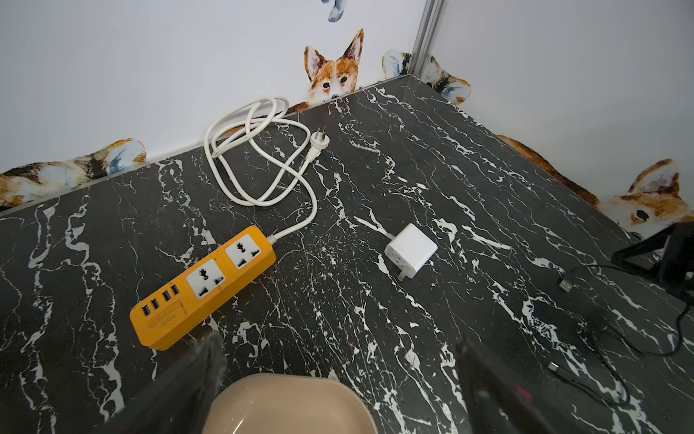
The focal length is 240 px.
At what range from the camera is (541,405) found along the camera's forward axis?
0.065 meters

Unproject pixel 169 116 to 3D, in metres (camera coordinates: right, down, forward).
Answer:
(-0.285, -0.149, 0.407)

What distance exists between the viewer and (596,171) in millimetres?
431

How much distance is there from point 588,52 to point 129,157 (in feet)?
2.528

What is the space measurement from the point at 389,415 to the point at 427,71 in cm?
69.6

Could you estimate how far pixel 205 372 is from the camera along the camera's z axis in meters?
0.080

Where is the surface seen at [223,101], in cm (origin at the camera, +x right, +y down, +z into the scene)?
(-21.1, -18.7, 44.2)

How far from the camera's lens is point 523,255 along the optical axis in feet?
1.183

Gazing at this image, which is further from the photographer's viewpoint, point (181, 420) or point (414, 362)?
point (414, 362)

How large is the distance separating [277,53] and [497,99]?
464mm

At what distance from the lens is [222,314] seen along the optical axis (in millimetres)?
292

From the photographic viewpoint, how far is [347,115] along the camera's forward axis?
1.701 ft

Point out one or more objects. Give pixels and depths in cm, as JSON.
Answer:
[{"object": "white charger block", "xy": [411, 250], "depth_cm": 32.1}, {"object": "orange power strip", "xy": [202, 287], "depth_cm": 27.7}]

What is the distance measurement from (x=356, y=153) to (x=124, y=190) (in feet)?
1.249

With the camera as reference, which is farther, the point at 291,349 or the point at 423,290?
the point at 423,290

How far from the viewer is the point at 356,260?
13.36 inches

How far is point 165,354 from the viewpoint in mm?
267

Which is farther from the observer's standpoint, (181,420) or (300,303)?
(300,303)
